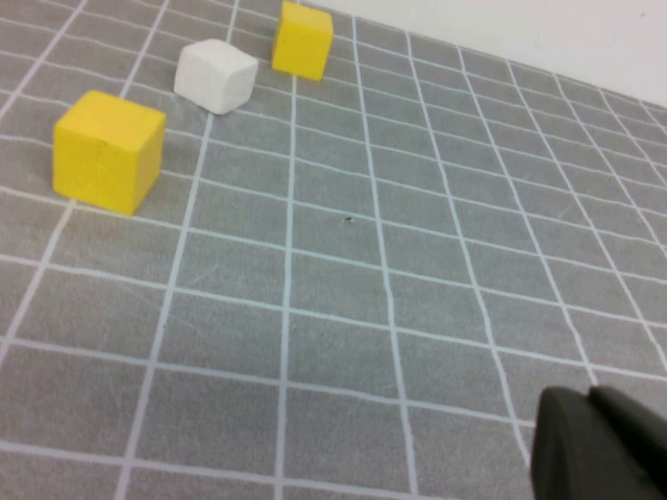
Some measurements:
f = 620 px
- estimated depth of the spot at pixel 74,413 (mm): 194
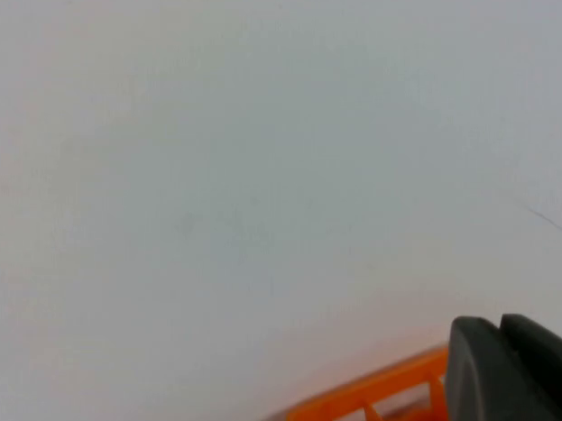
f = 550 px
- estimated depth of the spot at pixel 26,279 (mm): 352
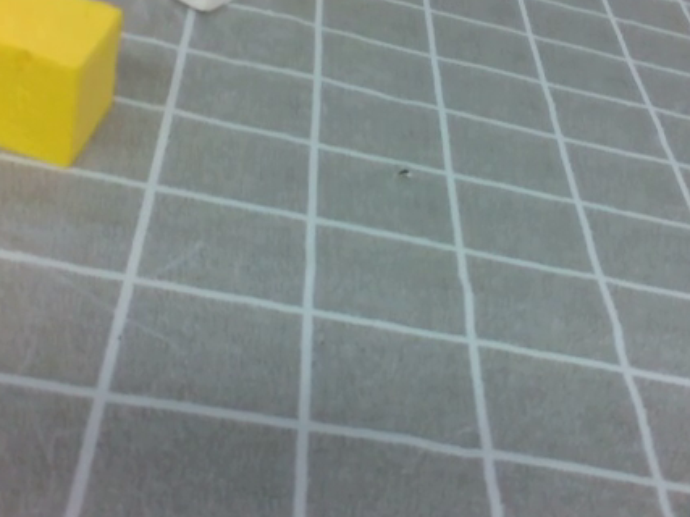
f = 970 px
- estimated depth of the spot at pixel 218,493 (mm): 210
